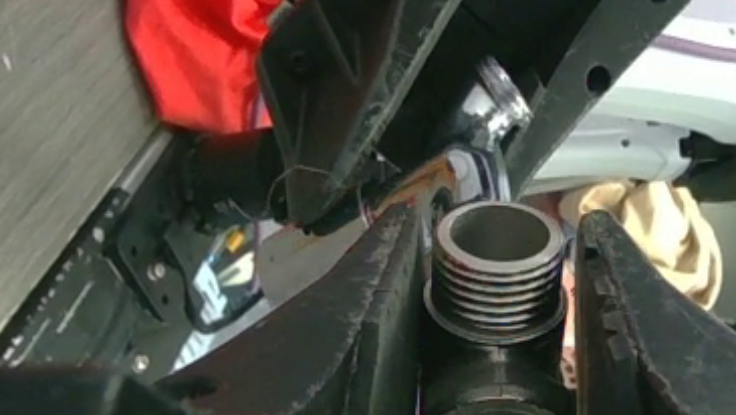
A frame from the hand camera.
Q: Check the photo: how much farther is the point at <704, 17> than the point at <676, 75>?
[A] 19.1 centimetres
[B] 61.4 centimetres
[C] 109.9 centimetres
[D] 34.3 centimetres
A: [D]
Q: Check the photo: how much farther is the point at <263, 210> than the point at <688, 379>?
[A] 76.1 centimetres
[B] 35.5 centimetres
[C] 52.0 centimetres
A: [C]
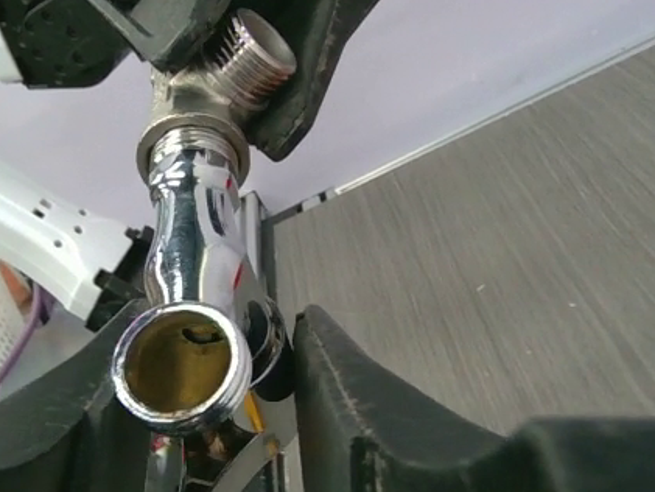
Q: Check the photo: how much farther is the point at <630, 284> than the point at <363, 421>?
[A] 23.8 centimetres
[B] 93.9 centimetres
[C] 59.4 centimetres
[D] 37.6 centimetres
A: [D]
Q: Check the photo: how much farther is the point at <305, 167> than the point at <577, 386>?
[A] 68.9 centimetres
[B] 126.6 centimetres
[C] 37.6 centimetres
A: [C]
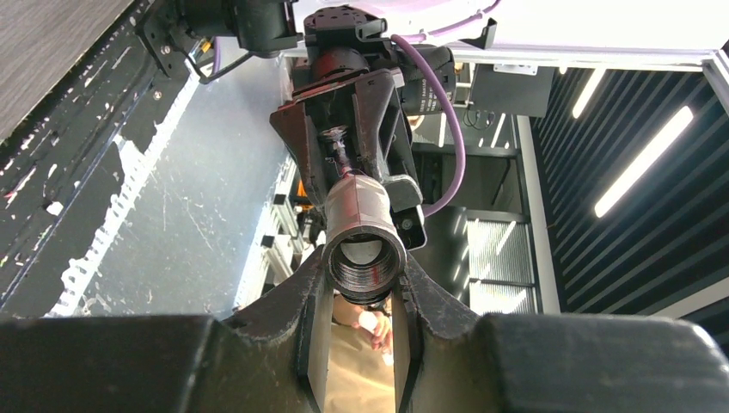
Q: Check the photo: how much farther is the point at <489, 298> than the point at <659, 375>?
[A] 421.1 centimetres
[B] 756.3 centimetres
[C] 234.5 centimetres
[D] 130.6 centimetres
A: [A]
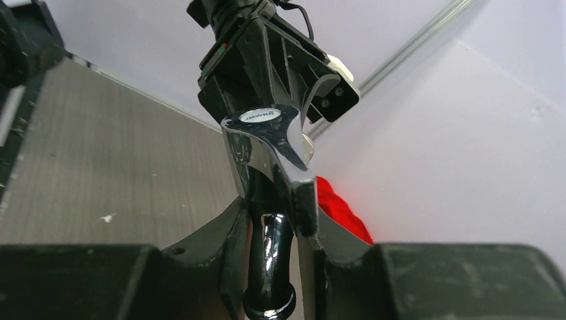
Q: Check the photo: how much farther is the point at <362, 84> than the point at <279, 266>?
[A] 54.1 centimetres
[B] 36.3 centimetres
[C] 80.5 centimetres
[D] 119.9 centimetres
A: [C]
